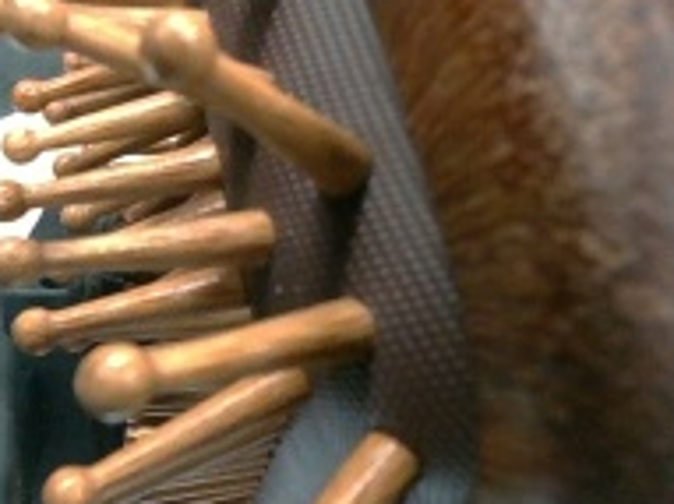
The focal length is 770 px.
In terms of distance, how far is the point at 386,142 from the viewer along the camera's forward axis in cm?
6.6

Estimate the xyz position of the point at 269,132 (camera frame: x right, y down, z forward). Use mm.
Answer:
(-6, -10, 67)

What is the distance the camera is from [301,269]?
75 mm

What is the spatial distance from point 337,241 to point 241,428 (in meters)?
0.02

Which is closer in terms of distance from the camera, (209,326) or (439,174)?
(439,174)

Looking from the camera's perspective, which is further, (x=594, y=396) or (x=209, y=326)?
(x=209, y=326)

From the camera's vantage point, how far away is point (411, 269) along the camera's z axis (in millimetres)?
65

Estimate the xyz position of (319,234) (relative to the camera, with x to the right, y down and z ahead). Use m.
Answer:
(-0.002, -0.002, 0.072)

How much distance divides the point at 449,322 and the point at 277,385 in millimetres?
18

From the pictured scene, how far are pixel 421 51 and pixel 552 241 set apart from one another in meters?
0.02

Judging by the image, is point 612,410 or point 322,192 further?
point 322,192

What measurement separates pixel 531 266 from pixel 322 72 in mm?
29

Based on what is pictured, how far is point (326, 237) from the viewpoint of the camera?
72 mm

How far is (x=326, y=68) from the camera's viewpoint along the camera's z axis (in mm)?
71

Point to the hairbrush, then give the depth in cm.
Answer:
(464, 244), 5.7 cm

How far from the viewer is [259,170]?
3.06 inches

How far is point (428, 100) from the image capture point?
5.8 centimetres

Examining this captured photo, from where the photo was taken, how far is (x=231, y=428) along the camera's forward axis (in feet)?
0.23
